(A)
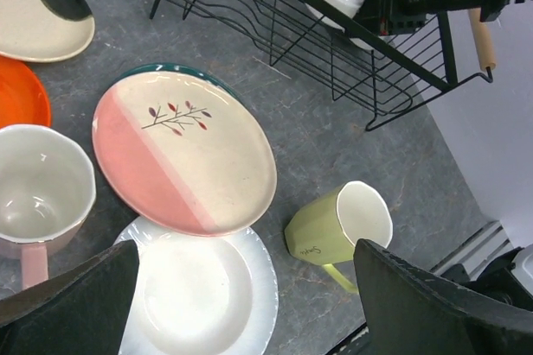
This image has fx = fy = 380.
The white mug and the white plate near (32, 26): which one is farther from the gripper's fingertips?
the white plate

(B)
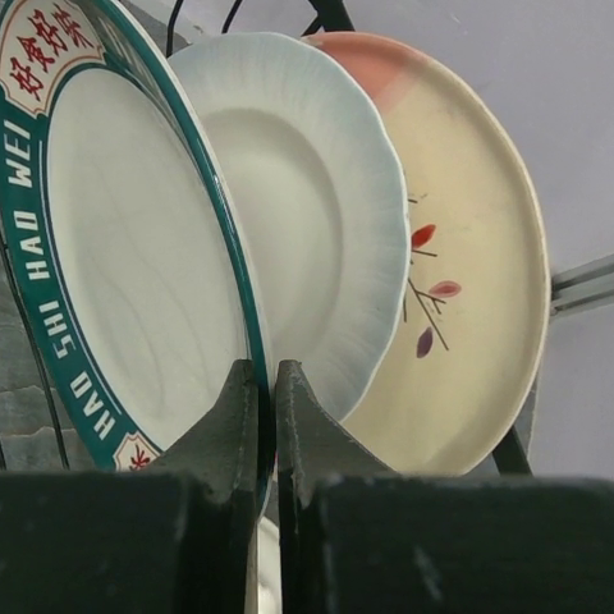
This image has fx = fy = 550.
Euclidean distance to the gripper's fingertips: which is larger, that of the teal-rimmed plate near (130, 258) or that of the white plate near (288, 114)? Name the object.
the white plate

